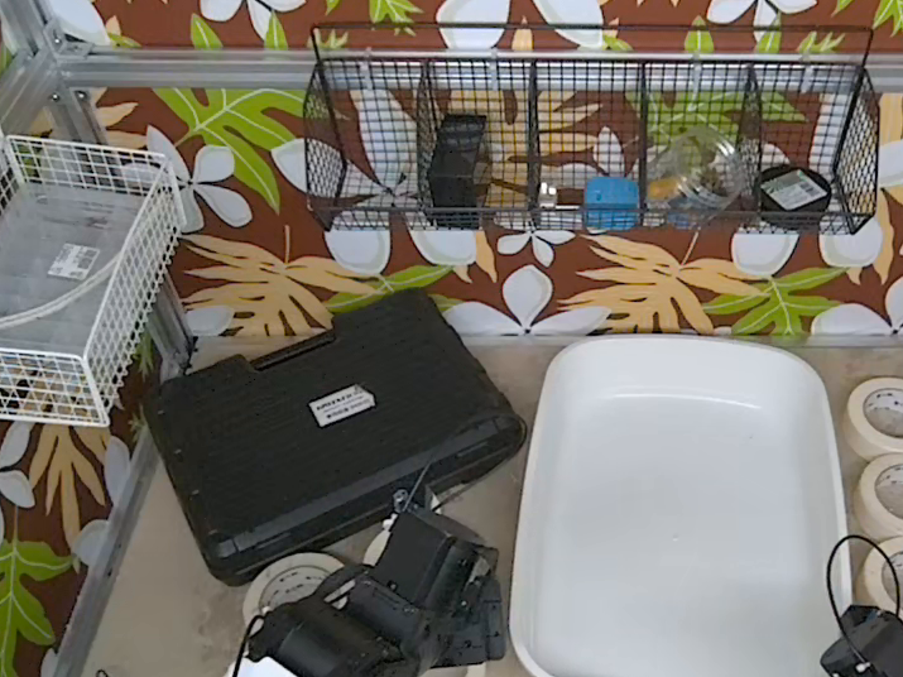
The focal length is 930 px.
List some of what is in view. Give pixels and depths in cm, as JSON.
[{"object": "white wire basket", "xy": [28, 279], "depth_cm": 80.2}, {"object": "black plastic tool case", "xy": [387, 409], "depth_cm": 106.8}, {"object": "black wire basket", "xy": [441, 129], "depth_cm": 99.5}, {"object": "aluminium frame", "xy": [104, 443], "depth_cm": 110.2}]
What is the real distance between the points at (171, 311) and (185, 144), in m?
0.258
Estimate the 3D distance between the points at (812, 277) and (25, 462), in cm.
93.7
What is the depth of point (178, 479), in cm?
103.9
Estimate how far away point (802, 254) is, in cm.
117.7
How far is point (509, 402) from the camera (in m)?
1.083
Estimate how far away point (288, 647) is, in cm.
55.7
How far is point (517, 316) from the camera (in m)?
1.253
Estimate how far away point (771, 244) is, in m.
1.160
